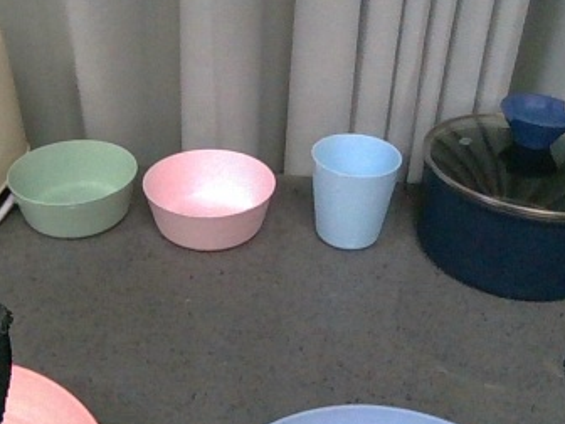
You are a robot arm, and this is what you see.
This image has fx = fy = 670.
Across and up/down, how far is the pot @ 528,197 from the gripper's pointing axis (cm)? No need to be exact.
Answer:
Right by 21 cm, down by 18 cm
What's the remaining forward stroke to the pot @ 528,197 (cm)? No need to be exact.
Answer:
~35 cm
